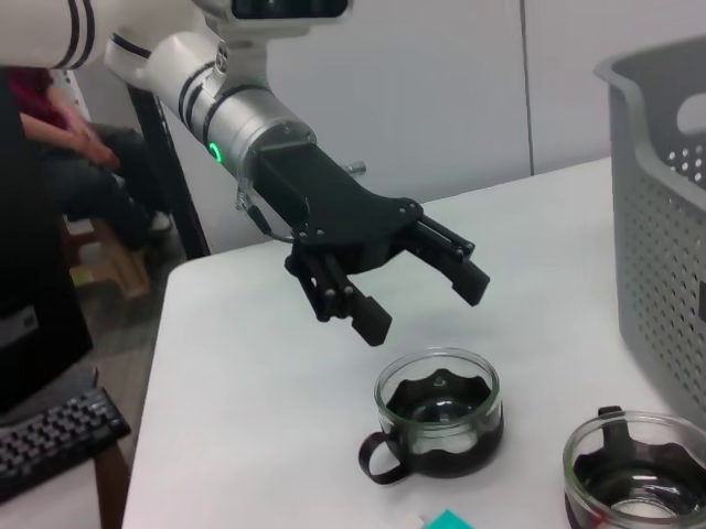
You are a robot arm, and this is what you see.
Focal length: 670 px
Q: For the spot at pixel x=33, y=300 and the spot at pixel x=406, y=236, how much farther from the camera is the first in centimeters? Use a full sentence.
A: The depth of the spot at pixel x=33, y=300 exceeds that of the spot at pixel x=406, y=236 by 31.5 cm.
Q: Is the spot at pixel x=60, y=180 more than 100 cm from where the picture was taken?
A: Yes.
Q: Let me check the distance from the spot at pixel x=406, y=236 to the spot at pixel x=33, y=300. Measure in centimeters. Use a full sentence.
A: The vector from the spot at pixel x=406, y=236 to the spot at pixel x=33, y=300 has a length of 49.9 cm.
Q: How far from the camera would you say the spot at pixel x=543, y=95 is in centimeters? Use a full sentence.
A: The camera sees the spot at pixel x=543, y=95 at a depth of 72.4 cm.
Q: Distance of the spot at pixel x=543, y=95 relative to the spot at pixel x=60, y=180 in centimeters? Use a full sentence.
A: The spot at pixel x=60, y=180 and the spot at pixel x=543, y=95 are 171.6 cm apart.
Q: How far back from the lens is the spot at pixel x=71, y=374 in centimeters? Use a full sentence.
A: From the lens, the spot at pixel x=71, y=374 is about 90.4 cm away.
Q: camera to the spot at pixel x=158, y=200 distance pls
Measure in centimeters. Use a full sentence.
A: The scene depth at the spot at pixel x=158, y=200 is 234.5 cm.
